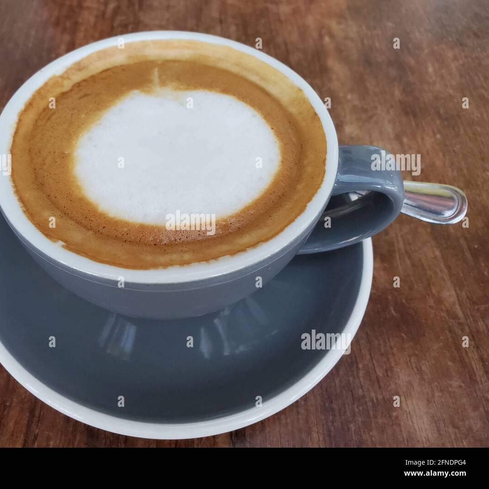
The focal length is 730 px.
Operator: i need the depth for the metal spoon at [432, 202]
No need to be exact. Write numbers in words.
Robot: Twenty-eight centimetres.
Operator: Tell me the distance from the camera to the gray ceramic cup at [223, 270]. No need to be exact. Write numbers in words.
Robot: Twenty-two centimetres.
Operator: Which sits in front relative to the camera, the surface at [22, 25] or the coffee?
Robot: The coffee.
Operator: Can you measure the saucer at [161, 352] to the surface at [105, 240]? No need to be exact. Write numbers in words.
Robot: Four centimetres.
Operator: Camera-to-saucer at [161, 352] range? No need to be exact. Write numbers in words.
Robot: Twenty-five centimetres.
Operator: Determine whether the surface at [22, 121] is located at a distance greater than 10 centimetres from the camera.
Robot: Yes.
